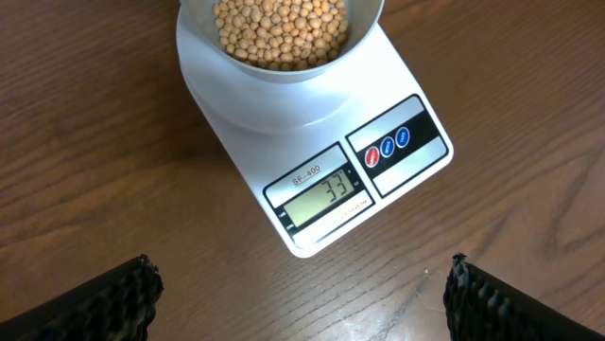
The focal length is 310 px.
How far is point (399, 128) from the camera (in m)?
0.23
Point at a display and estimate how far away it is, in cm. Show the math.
Location: (326, 193)
Endpoints: (290, 216), (348, 179)
Apparent size = √((348 − 290)² + (216 − 179)²) = 69 px
Actual size ≈ 5.1 cm
Depth = focal length × actual size / apparent size = 310 × 5.1 / 69 = 22.9 cm
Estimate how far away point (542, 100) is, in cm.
26.8
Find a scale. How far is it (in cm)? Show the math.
Location: (335, 140)
Endpoints: (224, 147), (390, 43)
Apparent size = √((390 − 224)² + (147 − 43)²) = 196 px
Actual size ≈ 15.0 cm
Depth = focal length × actual size / apparent size = 310 × 15.0 / 196 = 23.7 cm
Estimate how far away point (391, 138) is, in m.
0.23
